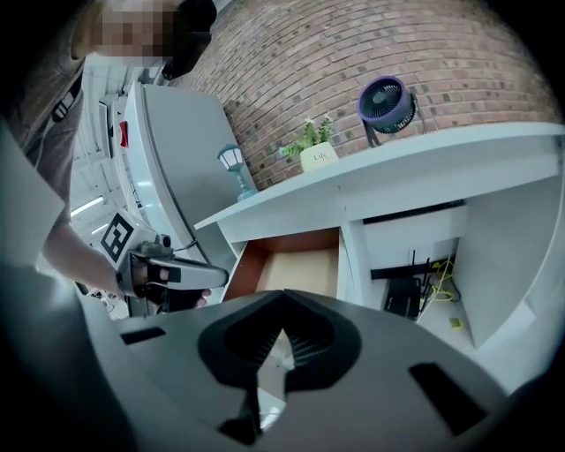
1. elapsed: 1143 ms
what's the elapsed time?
1143 ms
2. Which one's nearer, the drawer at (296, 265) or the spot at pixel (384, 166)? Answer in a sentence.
The closer one is the spot at pixel (384, 166).
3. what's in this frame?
A fisheye wrist view of a white desk with an open drawer against a brick wall, with a fan, a potted plant and a small lantern on top and a person holding a gripper device at left.
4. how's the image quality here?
Fisheye distorted, dark corners, a bit soft
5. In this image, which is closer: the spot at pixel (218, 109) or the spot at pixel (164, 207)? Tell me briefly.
The spot at pixel (164, 207).
